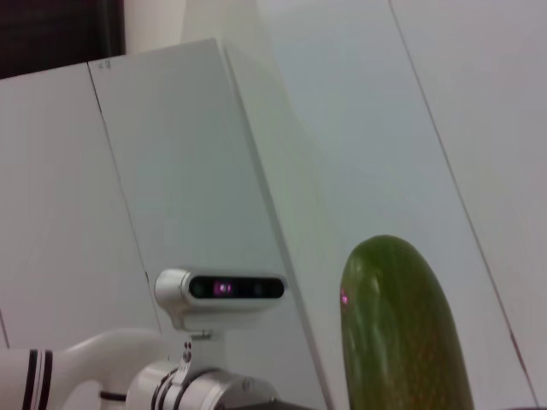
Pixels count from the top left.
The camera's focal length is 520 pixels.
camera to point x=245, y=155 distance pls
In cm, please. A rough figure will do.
The camera is 142 cm from point x=245, y=155.
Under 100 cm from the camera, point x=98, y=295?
no
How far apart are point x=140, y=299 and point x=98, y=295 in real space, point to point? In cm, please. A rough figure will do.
I get 10 cm.
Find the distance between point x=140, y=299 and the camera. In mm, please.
Maybe 1326 mm.
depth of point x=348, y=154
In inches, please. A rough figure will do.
Depth: 35 in.
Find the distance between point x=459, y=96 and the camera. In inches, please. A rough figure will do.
The depth is 24 in.
